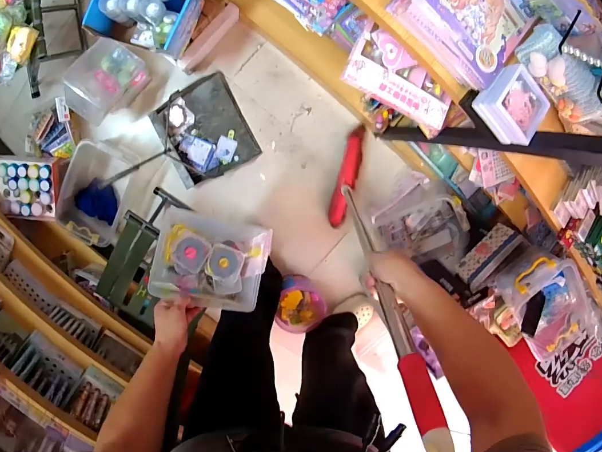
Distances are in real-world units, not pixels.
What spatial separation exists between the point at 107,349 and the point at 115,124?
67.8 centimetres

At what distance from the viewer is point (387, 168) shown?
111.9 centimetres

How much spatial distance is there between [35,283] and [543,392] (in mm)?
1671

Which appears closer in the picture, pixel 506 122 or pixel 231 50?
pixel 506 122

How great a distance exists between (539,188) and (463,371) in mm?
487

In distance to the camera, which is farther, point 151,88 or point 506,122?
point 151,88

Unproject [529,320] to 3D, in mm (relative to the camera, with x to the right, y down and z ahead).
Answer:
(542, 239, 696)

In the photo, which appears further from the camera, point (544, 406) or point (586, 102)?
point (544, 406)

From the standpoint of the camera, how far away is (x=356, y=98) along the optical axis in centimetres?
100.8

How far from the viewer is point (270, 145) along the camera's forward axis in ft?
3.505

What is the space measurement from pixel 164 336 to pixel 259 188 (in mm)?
686

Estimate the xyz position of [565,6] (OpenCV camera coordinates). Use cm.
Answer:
(36.3, -29.8, 30.9)

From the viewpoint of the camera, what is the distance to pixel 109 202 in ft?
3.199

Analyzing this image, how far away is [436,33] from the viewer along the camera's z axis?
41.7 centimetres

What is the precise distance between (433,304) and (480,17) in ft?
1.388

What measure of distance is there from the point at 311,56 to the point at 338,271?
2.445 feet

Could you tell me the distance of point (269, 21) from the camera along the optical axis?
35.35 inches

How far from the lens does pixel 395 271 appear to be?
1.485ft

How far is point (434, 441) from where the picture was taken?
213 millimetres

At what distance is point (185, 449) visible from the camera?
42.1cm

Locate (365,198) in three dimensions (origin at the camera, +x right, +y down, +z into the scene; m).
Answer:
(0.211, -0.089, 1.133)
